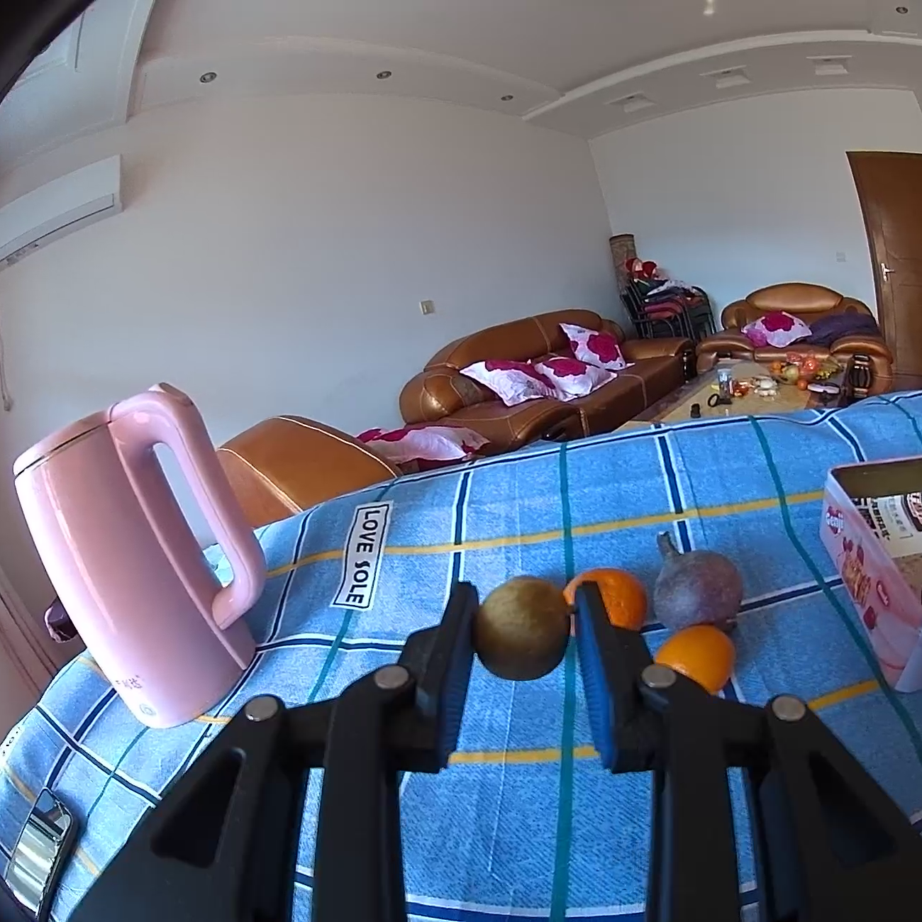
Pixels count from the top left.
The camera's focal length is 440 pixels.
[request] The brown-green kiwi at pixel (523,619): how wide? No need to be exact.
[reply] About 2 centimeters, judging by the image.
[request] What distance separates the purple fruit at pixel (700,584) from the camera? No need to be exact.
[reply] 19 centimeters.
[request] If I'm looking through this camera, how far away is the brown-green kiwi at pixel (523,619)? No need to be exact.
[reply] That's 10 centimeters.
